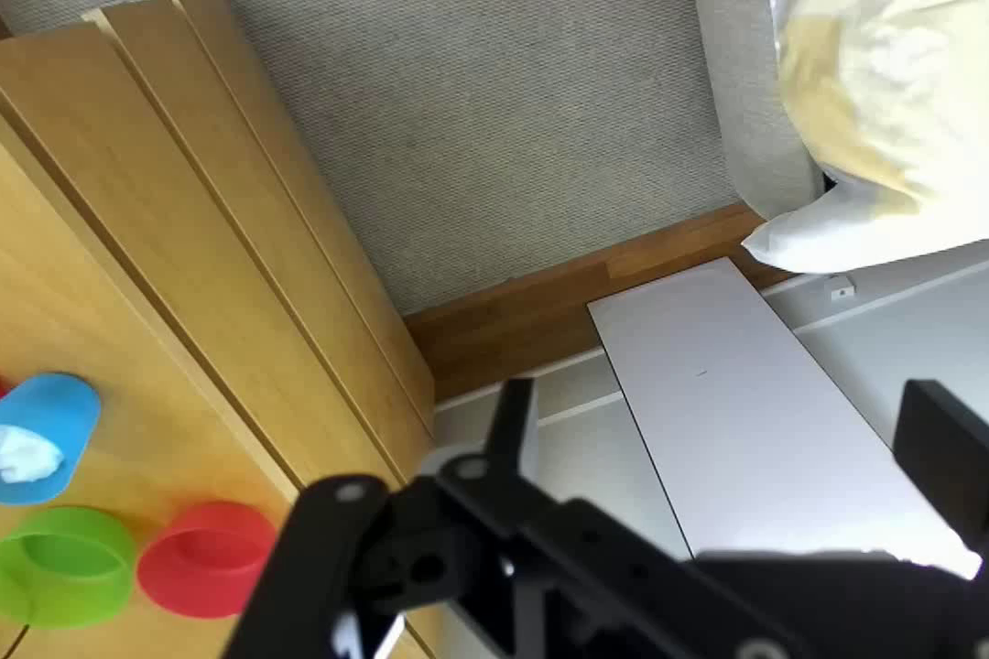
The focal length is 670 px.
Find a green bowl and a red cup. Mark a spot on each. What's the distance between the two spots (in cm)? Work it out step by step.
Green bowl: pixel (67, 552), depth: about 62.7 cm
Red cup: pixel (201, 564), depth: about 66.3 cm
Offset in the image plane: about 10.7 cm
Depth offset = 66.3 - 62.7 = 3.6 cm
Total distance = sqrt(offset in the image plane^2 + depth offset^2) = sqrt(10.7^2 + 3.6^2) = 11.3 cm
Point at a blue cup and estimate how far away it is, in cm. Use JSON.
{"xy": [51, 405], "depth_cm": 50.7}
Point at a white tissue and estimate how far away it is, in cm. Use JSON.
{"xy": [27, 451], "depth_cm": 50.6}
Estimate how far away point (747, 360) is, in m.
1.240
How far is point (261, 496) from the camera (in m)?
0.642
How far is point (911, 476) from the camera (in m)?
0.154
